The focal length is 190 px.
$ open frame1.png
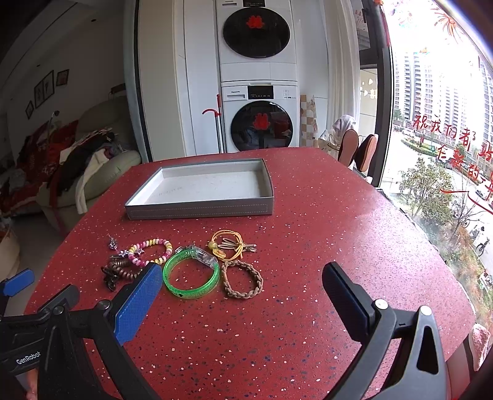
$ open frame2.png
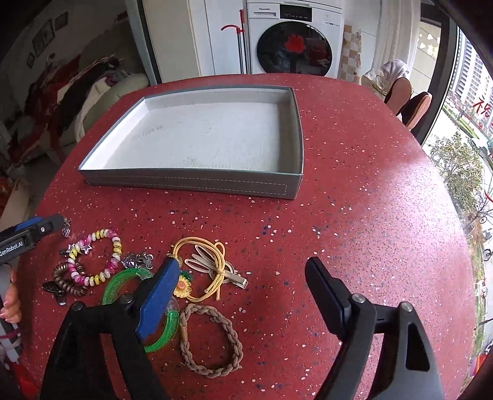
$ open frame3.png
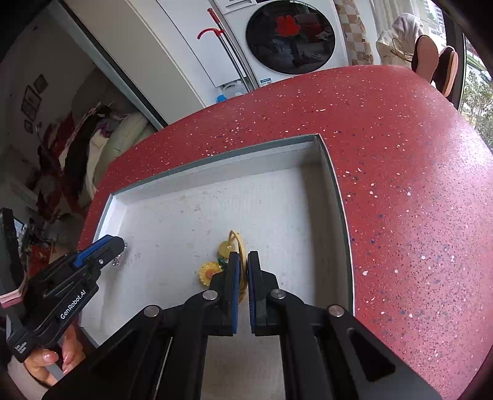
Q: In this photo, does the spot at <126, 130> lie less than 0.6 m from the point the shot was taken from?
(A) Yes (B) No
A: B
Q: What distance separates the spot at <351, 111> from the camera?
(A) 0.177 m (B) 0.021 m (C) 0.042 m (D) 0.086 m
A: A
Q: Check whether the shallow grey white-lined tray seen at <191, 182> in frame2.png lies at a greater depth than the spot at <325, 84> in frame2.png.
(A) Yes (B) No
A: B
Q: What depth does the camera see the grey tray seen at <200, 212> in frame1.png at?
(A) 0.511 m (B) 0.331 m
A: B
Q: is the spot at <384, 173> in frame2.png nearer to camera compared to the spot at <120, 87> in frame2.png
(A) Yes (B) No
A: A
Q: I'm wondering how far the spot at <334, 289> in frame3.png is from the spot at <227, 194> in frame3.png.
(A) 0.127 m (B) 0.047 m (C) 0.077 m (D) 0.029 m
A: A
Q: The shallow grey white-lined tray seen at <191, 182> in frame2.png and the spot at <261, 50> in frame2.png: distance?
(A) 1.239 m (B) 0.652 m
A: A
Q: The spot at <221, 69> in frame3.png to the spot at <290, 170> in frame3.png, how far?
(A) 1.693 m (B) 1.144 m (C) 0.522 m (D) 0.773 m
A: B
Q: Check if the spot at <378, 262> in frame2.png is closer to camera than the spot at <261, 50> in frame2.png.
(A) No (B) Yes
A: B
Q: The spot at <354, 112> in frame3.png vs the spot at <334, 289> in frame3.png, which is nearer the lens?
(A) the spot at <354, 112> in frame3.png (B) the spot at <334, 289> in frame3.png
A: B
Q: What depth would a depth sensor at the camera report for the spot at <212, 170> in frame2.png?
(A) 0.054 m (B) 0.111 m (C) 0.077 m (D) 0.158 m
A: D
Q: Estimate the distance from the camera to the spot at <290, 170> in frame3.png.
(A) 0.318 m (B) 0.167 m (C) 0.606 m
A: B
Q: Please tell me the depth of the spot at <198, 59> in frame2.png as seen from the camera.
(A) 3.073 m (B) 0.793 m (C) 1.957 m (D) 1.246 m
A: B
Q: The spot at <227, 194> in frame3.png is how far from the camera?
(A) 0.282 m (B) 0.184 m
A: B
